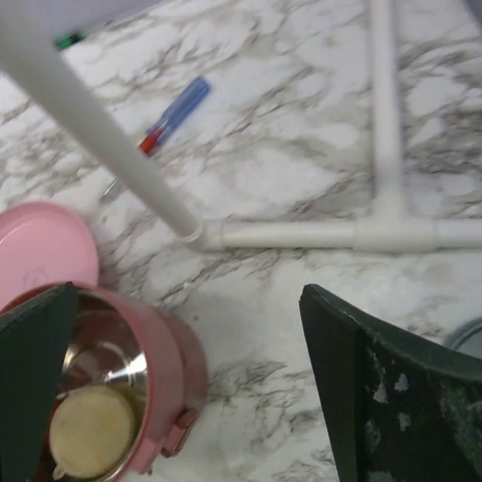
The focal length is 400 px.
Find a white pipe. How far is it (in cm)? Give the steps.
Position in the image: (390, 203)
Edges: (374, 109), (400, 108)
Span in pixels = √((400 − 374)² + (109 − 108)²) = 26 px
Actual span ≈ 2.5 cm
Distance = focal length × actual span ÷ span in pixels = 400 × 2.5 ÷ 26 = 38.5 cm
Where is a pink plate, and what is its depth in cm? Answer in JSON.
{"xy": [36, 245], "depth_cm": 48.8}
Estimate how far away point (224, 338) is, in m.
0.401
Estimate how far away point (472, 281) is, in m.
0.354
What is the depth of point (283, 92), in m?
0.458
